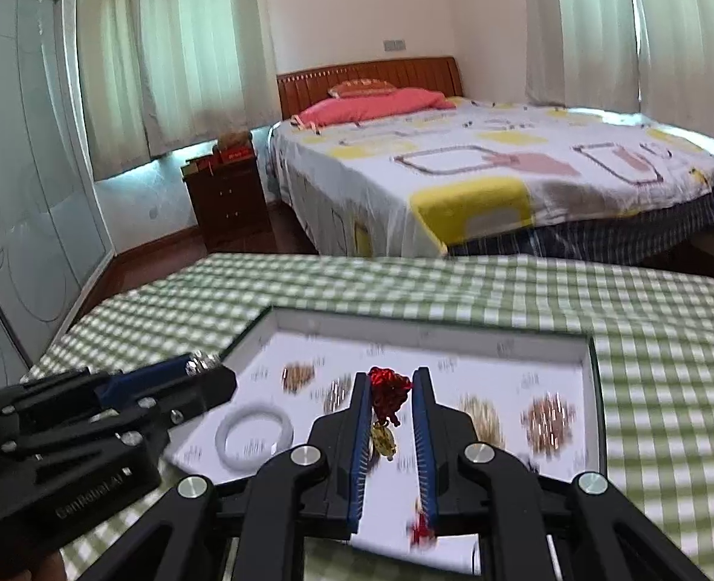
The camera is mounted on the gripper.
Is point x=528, y=30 located more distant from the camera compared to point x=435, y=552? Write 1 for yes and 0 for no.
Answer:
1
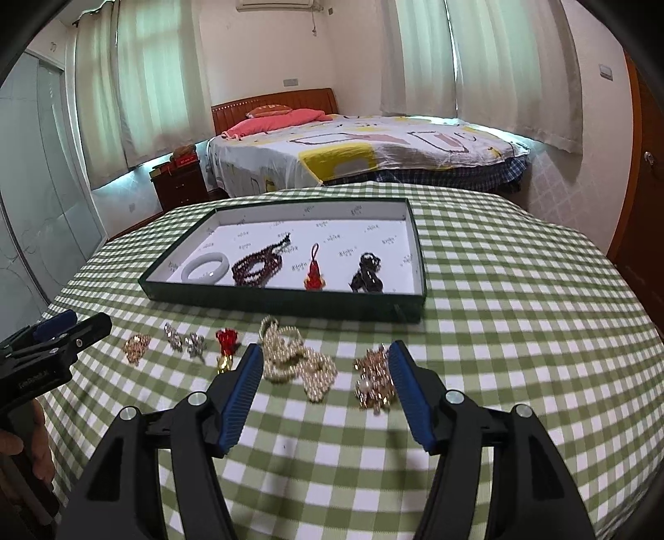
Is point x=466, y=143 located more distant from the camera compared to point x=533, y=376? Write 1 for yes and 0 for no.
Answer:
1
